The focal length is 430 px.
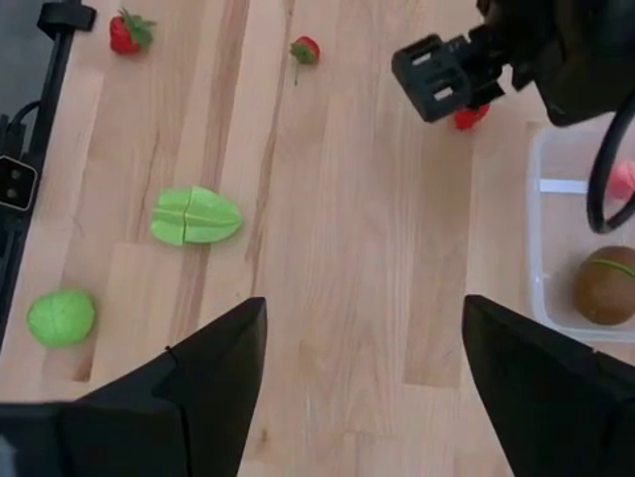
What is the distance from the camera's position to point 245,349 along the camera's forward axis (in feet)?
0.28

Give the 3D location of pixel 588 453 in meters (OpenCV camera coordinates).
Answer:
(0.040, 0.032, 0.062)

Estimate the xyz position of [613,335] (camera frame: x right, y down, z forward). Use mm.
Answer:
(231, 76, 330)

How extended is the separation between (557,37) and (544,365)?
18.0cm

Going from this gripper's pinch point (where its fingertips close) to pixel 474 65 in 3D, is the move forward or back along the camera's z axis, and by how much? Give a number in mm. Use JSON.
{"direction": "forward", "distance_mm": 176}

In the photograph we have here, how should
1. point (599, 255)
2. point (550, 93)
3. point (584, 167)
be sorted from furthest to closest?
point (584, 167) → point (599, 255) → point (550, 93)

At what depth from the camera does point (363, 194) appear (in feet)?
1.31

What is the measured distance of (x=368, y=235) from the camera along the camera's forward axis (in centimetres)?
39.2

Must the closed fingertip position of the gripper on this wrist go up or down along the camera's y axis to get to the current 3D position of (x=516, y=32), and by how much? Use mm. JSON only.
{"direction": "up", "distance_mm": 144}

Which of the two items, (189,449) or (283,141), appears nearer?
(189,449)

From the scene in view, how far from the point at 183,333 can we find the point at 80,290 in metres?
0.11

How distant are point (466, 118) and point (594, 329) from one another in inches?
8.23

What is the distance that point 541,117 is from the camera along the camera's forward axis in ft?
1.31

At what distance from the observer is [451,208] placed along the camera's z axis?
1.280 feet

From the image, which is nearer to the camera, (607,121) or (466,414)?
(466,414)

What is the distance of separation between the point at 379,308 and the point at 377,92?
0.678 ft

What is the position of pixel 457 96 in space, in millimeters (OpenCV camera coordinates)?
(91, -92, 277)

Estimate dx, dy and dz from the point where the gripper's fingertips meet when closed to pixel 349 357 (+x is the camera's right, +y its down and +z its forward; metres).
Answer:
(0.017, 0.084, 0.265)

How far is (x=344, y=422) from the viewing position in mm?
365

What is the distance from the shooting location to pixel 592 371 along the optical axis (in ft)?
0.21

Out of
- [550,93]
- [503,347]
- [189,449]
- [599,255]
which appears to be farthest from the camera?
[599,255]

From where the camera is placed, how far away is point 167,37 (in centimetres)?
44.4

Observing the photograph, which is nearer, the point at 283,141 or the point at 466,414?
the point at 466,414

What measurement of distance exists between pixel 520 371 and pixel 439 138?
0.35 metres

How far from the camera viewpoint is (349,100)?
416 mm

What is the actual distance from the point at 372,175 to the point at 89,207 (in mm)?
275

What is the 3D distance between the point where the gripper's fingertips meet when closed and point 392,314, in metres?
0.28
